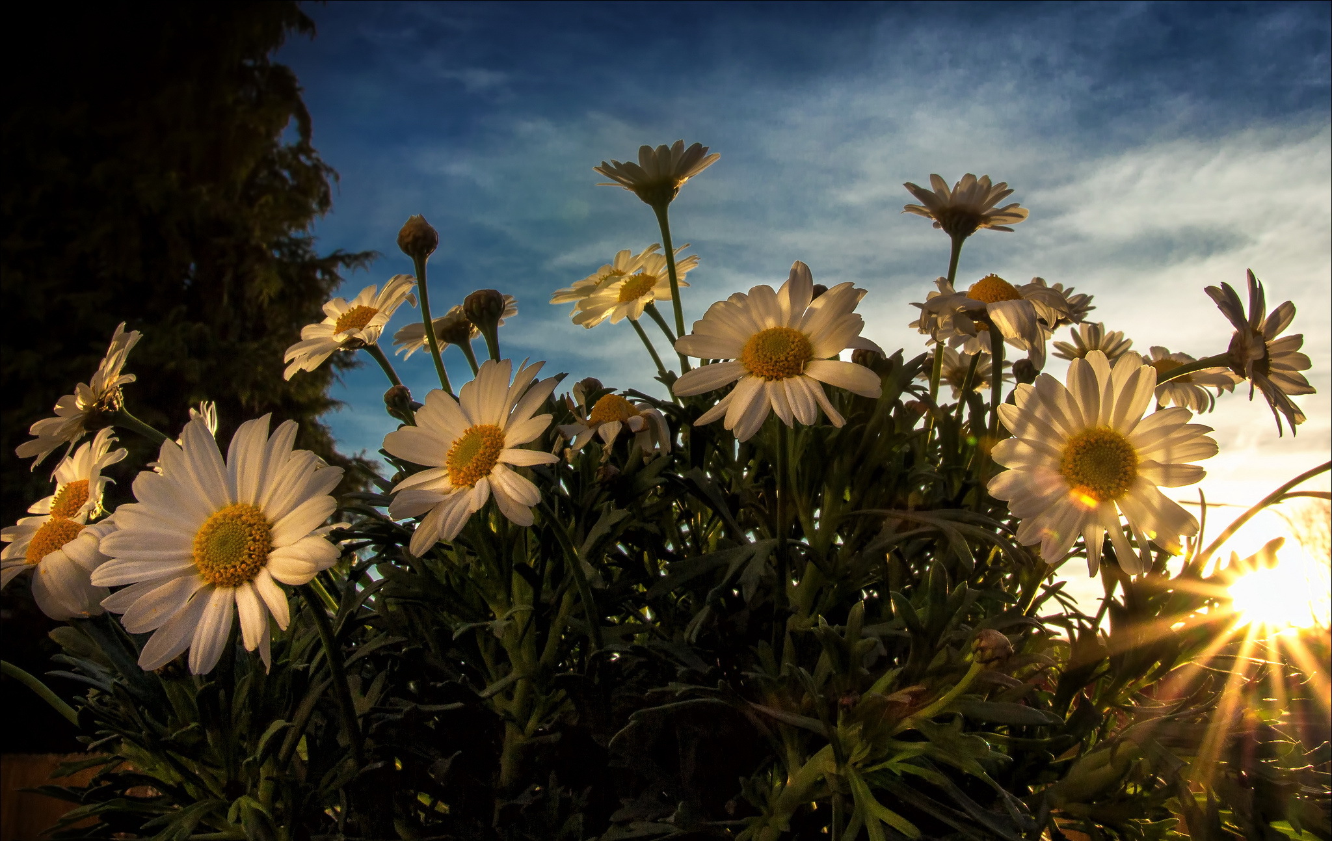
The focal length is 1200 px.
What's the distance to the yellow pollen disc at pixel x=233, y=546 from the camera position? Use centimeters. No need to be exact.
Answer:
22 cm
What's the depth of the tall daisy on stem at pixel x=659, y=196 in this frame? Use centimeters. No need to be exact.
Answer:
29 cm
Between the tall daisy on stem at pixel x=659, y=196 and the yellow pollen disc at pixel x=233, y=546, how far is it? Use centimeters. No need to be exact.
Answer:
13 cm
